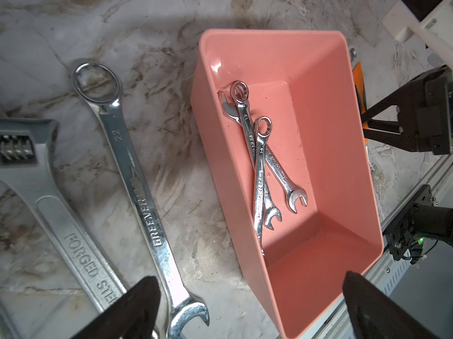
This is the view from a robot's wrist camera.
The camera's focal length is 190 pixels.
The approach-axis offset between the TCP and the long wrench located at (23, 157) is 2.5 in.
The approach-axis offset between the TCP and the storage box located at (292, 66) is 7.4 in.
The approach-axis offset between the TCP and the slim wrench located at (238, 88) is 6.6 in.
The gripper's vertical error to the slim wrench located at (238, 88), expressed in its own frame, is 2.8 in up.
Measured against the claw, the long wrench located at (23, 157) lies left.
The gripper is lined up with the storage box once it moves 1.8 in right and 3.6 in up.
